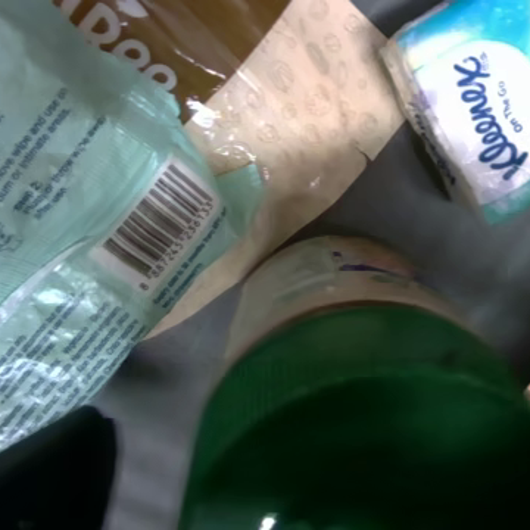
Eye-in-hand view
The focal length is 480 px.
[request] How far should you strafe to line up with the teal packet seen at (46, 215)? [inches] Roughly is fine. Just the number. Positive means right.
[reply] -2
